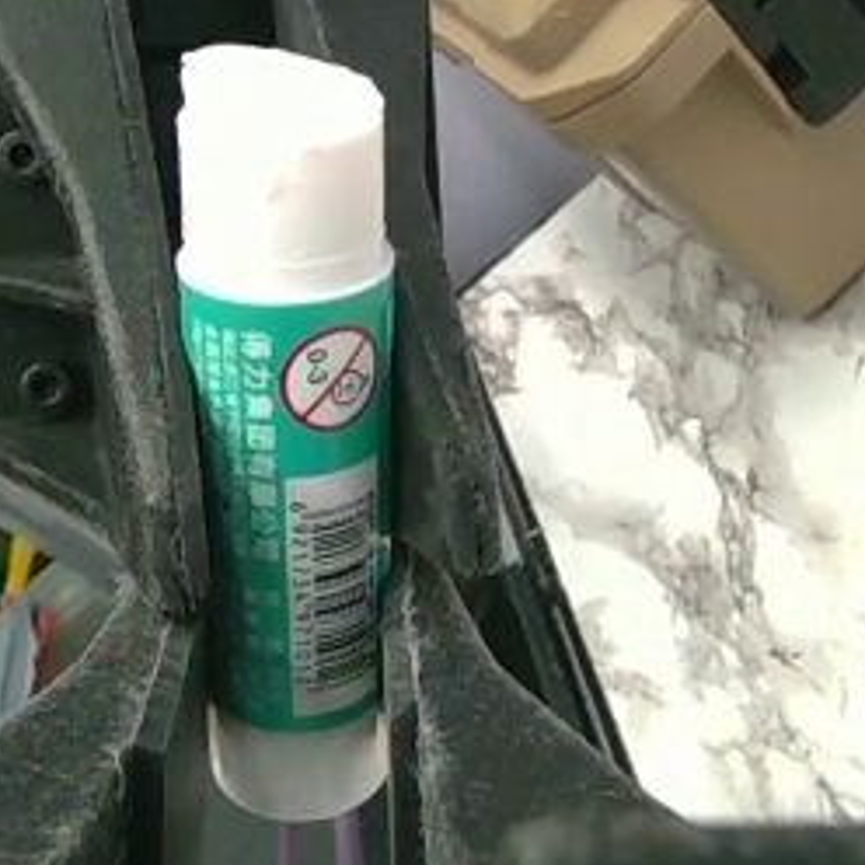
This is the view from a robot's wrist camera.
Query: Depth of the small white cap seen at (280,130) from the viewer?
Result: Approximately 11.2 centimeters
Query: Please work out how wide the small white cap seen at (280,130) is.
Result: Approximately 1.7 centimeters
